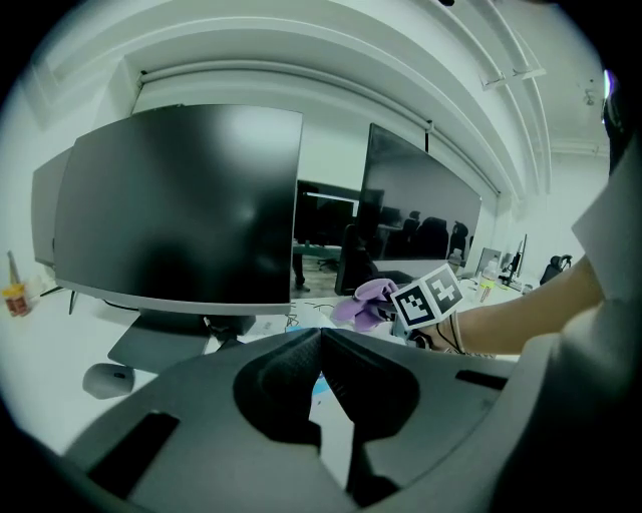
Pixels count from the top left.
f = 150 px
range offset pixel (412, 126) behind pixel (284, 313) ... 20 in.
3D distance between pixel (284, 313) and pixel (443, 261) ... 22 in.
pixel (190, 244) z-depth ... 7 in.
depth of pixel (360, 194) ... 11 in.
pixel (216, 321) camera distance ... 11 in.
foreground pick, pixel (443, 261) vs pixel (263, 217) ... Pixel (263, 217).
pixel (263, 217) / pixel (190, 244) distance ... 4 in.
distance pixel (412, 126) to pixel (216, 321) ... 53 in.
